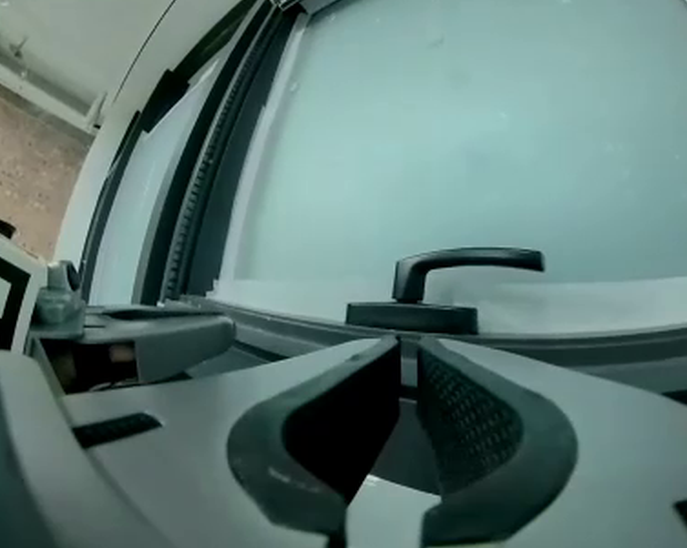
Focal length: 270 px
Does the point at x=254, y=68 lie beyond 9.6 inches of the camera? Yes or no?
Yes

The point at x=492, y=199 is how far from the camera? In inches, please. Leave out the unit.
9

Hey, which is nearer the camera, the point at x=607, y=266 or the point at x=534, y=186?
point at x=607, y=266

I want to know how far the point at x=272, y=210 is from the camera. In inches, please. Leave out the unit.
18

